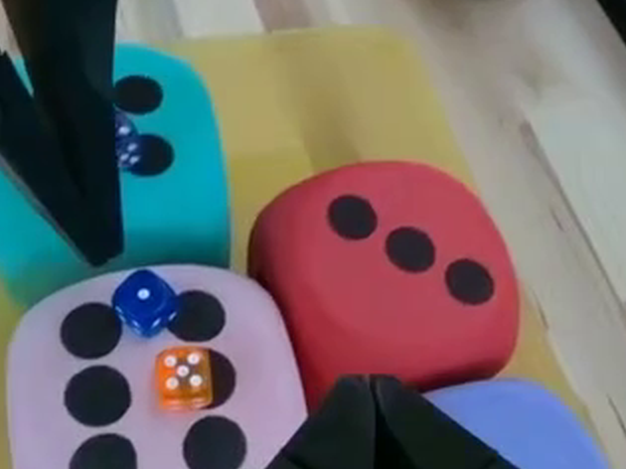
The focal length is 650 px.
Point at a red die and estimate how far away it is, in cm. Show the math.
Pixel: (378, 255)
Edges: (277, 300), (505, 254)
Size in the image = √((505 - 277)² + (300 - 254)²) = 233 px
Physical size ≈ 7.8 cm
Distance = focal length · physical size / size in the image = 650 · 7.8 / 233 = 21.8 cm
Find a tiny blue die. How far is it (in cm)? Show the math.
Pixel: (144, 299)
Edges: (123, 281), (167, 325)
Size in the image = √((167 - 123)² + (325 - 281)²) = 62 px
Physical size ≈ 1.7 cm
Distance = focal length · physical size / size in the image = 650 · 1.7 / 62 = 17.8 cm
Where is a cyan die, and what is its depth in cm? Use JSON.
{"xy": [175, 203], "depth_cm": 20.6}
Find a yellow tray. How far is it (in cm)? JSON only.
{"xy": [326, 104], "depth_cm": 34.2}
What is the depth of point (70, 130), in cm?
14.7
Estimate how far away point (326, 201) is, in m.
0.216
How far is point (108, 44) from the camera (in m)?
0.145
